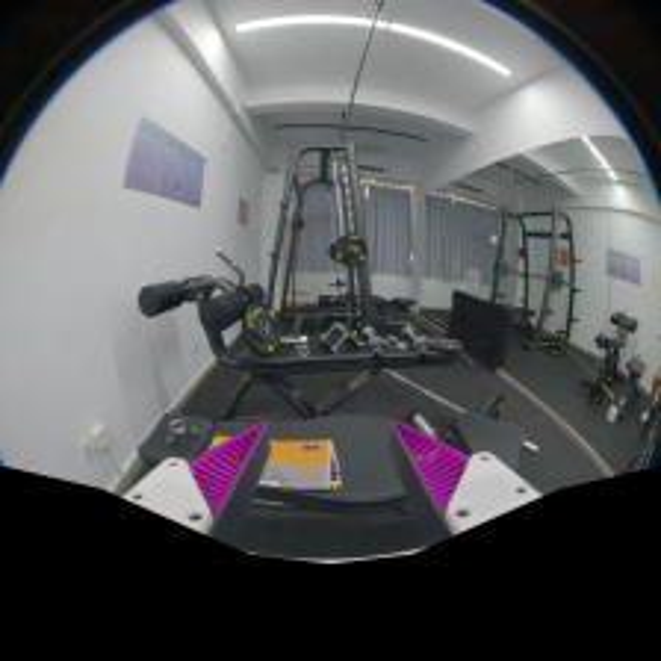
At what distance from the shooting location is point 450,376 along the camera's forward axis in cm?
236.1

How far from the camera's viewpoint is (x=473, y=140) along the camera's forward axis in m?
2.203

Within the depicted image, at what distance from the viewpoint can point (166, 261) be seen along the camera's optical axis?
140.6 centimetres

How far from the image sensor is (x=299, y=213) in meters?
3.580

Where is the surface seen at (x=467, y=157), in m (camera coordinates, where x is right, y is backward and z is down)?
(1.832, -2.497, -2.299)

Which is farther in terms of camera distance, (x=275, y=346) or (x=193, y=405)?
(x=193, y=405)

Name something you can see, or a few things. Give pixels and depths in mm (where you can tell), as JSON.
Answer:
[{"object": "cable rack", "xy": [361, 249]}, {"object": "weight bench", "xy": [311, 361], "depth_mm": 1188}, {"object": "orange-and-white label", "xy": [299, 461], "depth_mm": 642}]

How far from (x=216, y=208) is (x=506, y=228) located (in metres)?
4.994

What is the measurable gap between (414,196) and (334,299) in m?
3.248

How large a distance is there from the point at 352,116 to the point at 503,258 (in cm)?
376.1

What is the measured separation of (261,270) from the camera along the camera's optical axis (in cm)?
425.0

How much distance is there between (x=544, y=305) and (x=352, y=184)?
3324 millimetres

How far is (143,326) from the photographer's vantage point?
1.202m

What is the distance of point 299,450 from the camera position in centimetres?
69.0

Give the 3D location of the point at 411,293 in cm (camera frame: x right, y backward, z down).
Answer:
(168.1, -517.4, -75.0)

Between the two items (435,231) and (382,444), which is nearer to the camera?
(382,444)

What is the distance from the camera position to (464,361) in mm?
2658

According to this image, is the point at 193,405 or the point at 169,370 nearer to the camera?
the point at 169,370
